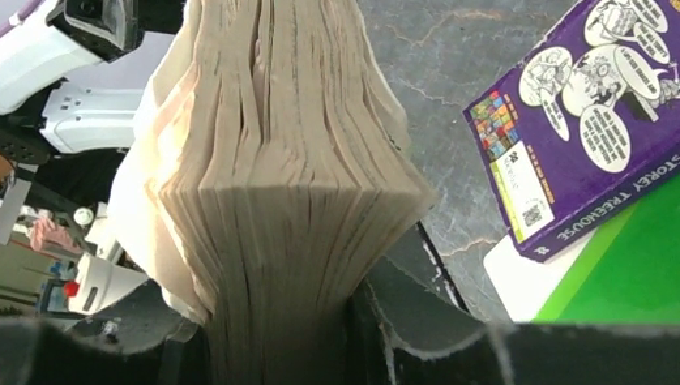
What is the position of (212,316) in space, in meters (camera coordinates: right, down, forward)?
(-0.019, 0.018, 0.084)

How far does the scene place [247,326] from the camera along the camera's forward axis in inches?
3.68

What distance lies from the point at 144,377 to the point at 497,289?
1.187 feet

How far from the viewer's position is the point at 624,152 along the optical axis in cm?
31.4

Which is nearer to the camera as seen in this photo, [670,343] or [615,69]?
[670,343]

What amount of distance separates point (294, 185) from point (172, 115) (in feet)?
0.09

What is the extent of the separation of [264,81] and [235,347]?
0.149 feet

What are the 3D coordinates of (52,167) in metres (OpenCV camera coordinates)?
(-0.742, -0.063, 1.393)

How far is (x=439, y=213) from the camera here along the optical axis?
1.535 feet

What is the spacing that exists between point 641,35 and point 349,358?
0.31m

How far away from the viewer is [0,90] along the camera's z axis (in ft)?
1.60

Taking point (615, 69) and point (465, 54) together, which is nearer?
point (615, 69)

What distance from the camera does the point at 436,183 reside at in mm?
482

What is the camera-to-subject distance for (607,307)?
317mm

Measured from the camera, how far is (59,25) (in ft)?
1.32

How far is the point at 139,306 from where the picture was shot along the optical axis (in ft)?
0.27

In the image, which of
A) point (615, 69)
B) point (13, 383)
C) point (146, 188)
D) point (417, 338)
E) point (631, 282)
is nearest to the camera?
point (13, 383)

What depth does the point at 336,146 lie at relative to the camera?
0.313 ft

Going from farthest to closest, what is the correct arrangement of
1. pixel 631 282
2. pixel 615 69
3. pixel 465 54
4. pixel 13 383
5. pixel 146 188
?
pixel 465 54 > pixel 615 69 > pixel 631 282 > pixel 146 188 > pixel 13 383

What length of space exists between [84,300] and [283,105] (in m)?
0.83

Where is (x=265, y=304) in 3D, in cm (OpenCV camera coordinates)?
(-1.2, 1.8, 9.4)

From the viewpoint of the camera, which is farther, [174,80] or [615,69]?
[615,69]

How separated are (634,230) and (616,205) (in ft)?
0.05
